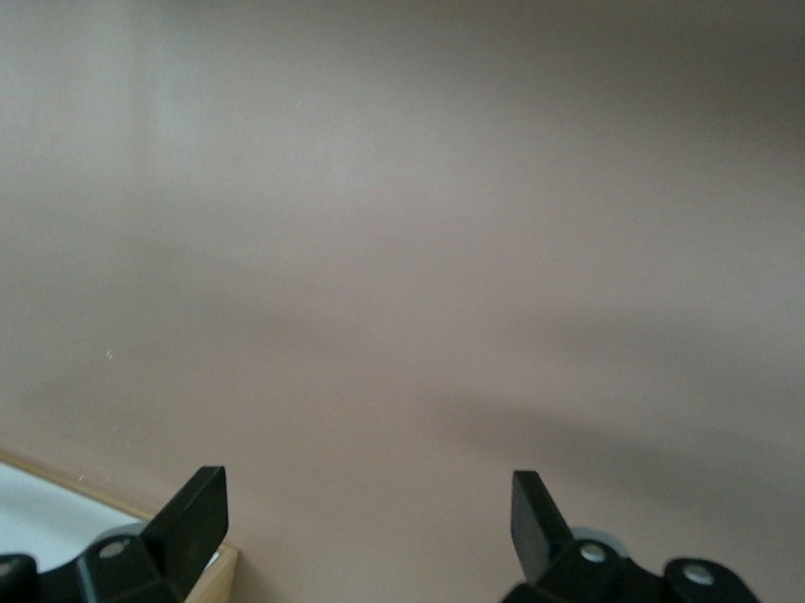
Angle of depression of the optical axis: 75°
